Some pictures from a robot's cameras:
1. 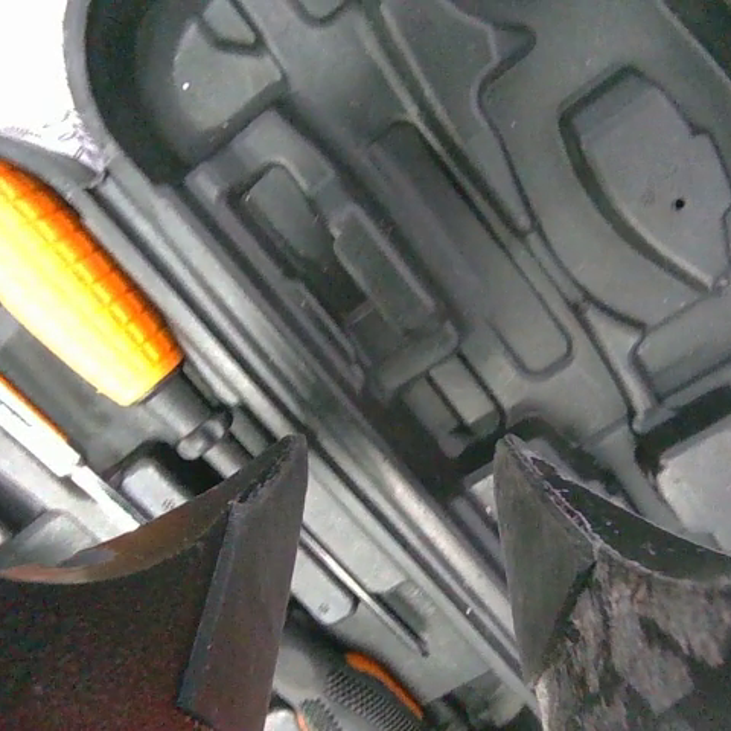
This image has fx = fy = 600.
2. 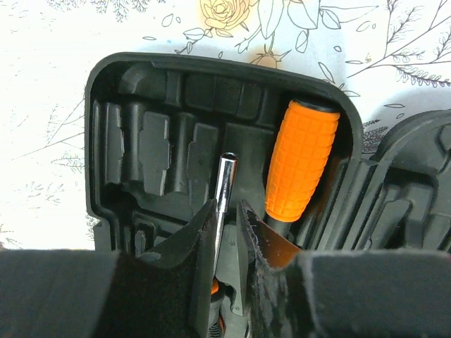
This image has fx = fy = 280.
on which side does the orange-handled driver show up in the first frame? left
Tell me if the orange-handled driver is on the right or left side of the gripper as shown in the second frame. right
